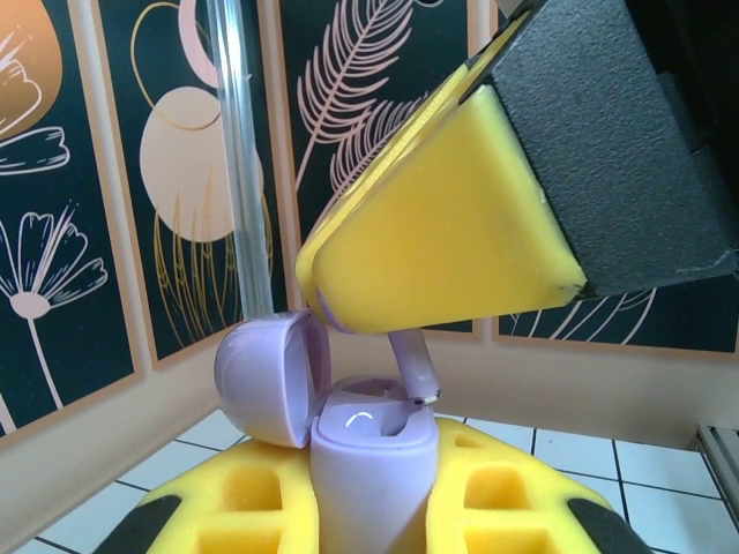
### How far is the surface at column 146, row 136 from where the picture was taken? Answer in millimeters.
660

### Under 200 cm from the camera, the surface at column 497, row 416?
yep

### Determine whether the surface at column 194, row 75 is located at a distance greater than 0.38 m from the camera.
yep

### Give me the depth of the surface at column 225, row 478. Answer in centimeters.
6.7

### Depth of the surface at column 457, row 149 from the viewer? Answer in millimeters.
65

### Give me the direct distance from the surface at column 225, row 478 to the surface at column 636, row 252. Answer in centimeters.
7.1

